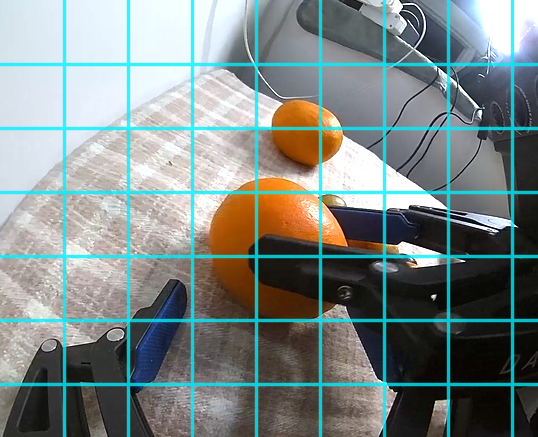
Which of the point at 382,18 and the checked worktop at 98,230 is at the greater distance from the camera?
the point at 382,18
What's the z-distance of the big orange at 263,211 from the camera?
about 10.4cm
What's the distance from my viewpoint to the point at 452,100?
about 36.6cm
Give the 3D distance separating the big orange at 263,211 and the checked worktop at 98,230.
about 9.6cm
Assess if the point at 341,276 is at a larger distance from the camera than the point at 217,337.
no
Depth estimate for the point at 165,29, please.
about 16.8cm
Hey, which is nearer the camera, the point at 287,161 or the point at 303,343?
the point at 303,343
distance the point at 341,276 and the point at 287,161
about 18.7cm
